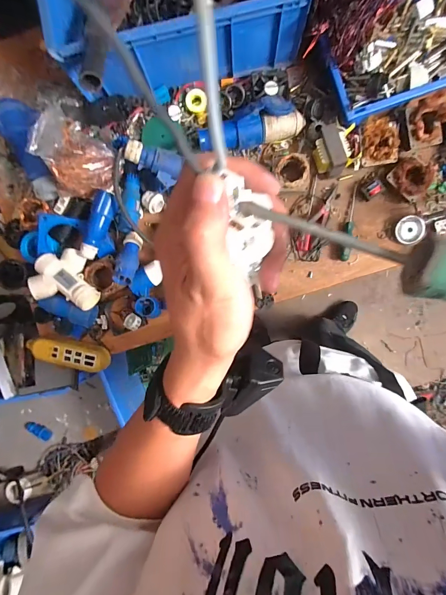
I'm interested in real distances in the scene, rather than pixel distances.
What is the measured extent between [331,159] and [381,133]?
4.82 inches

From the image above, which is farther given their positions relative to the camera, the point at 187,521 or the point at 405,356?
the point at 405,356

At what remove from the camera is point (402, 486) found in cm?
24.2

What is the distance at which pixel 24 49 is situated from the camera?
28.51 inches

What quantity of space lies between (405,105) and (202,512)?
34.14 inches

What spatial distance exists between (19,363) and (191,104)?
0.982 metres

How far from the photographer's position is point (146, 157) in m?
0.640

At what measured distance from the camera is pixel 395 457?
0.901 ft

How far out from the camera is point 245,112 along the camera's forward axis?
0.656 meters

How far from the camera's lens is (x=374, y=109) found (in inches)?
25.25

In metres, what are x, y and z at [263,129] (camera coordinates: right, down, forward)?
(0.086, -0.355, 0.661)

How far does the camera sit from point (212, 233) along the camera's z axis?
5.35 inches

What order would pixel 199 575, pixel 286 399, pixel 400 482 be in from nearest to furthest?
pixel 199 575 → pixel 400 482 → pixel 286 399

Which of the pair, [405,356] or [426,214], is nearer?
[426,214]

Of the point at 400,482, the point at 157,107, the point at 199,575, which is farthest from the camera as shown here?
the point at 157,107

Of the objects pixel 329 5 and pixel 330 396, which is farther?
pixel 329 5

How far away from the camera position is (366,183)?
70.1cm

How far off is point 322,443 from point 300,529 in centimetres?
10.2

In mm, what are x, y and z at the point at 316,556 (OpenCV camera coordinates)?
(58, 160, 193)

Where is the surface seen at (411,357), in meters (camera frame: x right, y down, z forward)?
(0.816, 0.261, 1.352)

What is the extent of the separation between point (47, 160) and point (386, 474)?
2.299 ft

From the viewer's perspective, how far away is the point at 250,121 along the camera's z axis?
2.113 feet

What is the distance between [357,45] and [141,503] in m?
0.818
